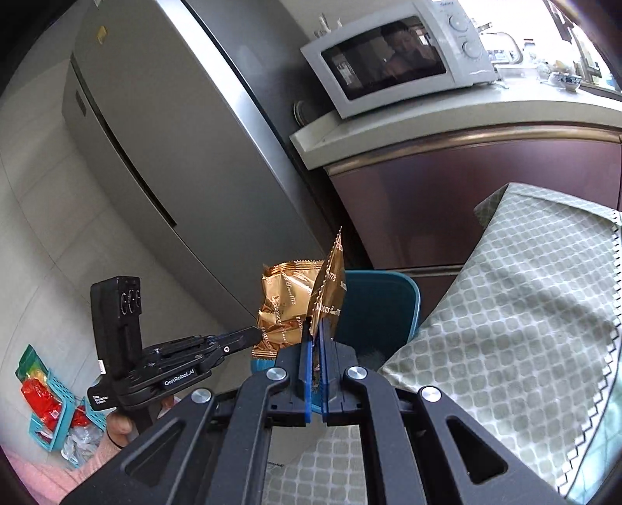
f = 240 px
Am I right that the surface at [135, 149] is closer to the camera than the surface at [462, 403], or not?
(A) Yes
(B) No
B
Which sits in front relative to the camera, the surface at [341, 352] or the surface at [469, 377]?
(A) the surface at [341, 352]
(B) the surface at [469, 377]
A
Check whether the distance from the camera to the surface at [143, 419] exceeds 30 centimetres.
(A) No
(B) Yes
A
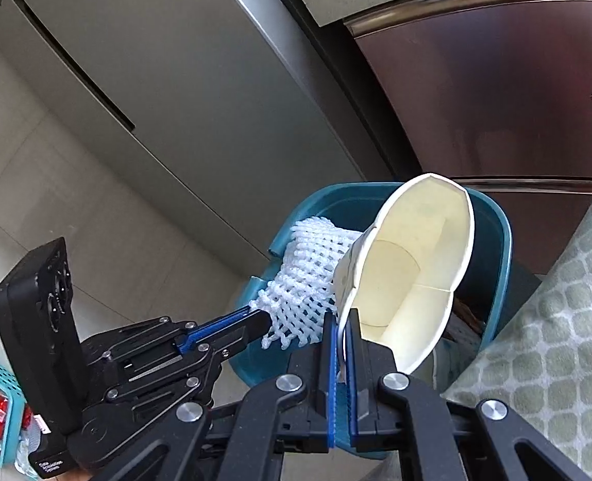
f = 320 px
Am I right that the surface at [139, 180] is closer to the camera than the surface at [429, 117], or not?
(A) No
(B) Yes
A
Which sits in front relative to the camera, the surface at [124, 222] or the surface at [559, 451]?
(A) the surface at [559, 451]
(B) the surface at [124, 222]
A
Check whether the distance from the camera to the surface at [73, 334] exceeds 30 centimetres.
(A) No
(B) Yes
A
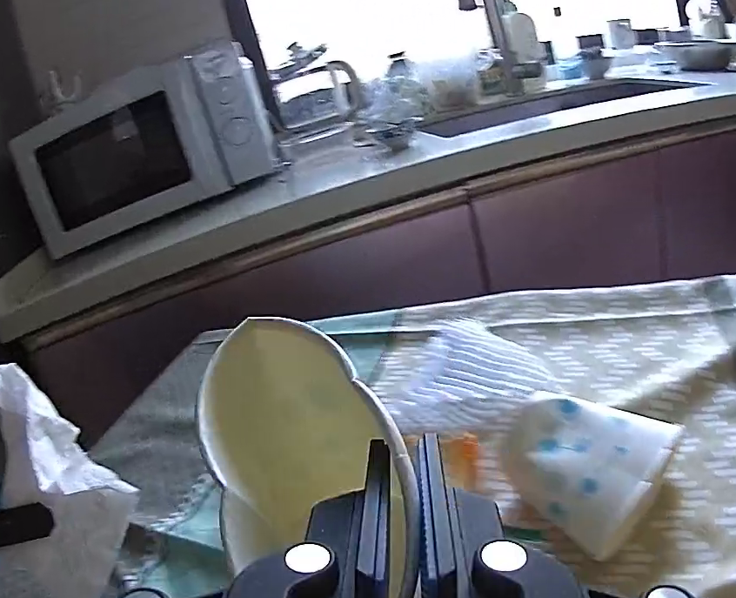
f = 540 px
Am I right that the surface at [215, 151] is closer to the camera than the surface at [420, 334], or not?
(A) Yes
(B) No
B
Which sits in front relative to the camera, the surface at [478, 281] or the surface at [313, 73]?
(A) the surface at [313, 73]
(B) the surface at [478, 281]
B
Check whether the distance from the camera to the surface at [63, 141] exceeds 100 centimetres.
(A) Yes
(B) No
B
